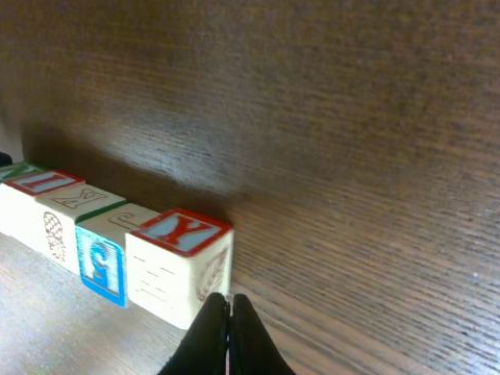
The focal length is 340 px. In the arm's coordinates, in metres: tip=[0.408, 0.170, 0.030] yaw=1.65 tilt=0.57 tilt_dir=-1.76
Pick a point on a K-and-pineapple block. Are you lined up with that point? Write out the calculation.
K-and-pineapple block: pixel (181, 244)
Where the gripper would land: (280, 256)
Error right in the image ≈ -0.028 m
Error up in the image ≈ 0.007 m
Image right, in the arm's axes = (cos(yaw), sin(yaw)) = (cos(1.65), sin(1.65)) = (-0.079, 0.997)
Image up, in the arm's axes = (-sin(yaw), cos(yaw)) = (-0.997, -0.079)
Move = error right * image right + error up * image up = -0.028 * (-0.079, 0.997) + 0.007 * (-0.997, -0.079) = (-0.005, -0.028) m
Target = tip + move = (0.408, 0.170) + (-0.005, -0.028) = (0.403, 0.142) m
Distance to move = sqrt((-0.005)^2 + (-0.028)^2) = 0.028 m
Lined up (within 0.02 m)? 0.028 >= 0.02, so no
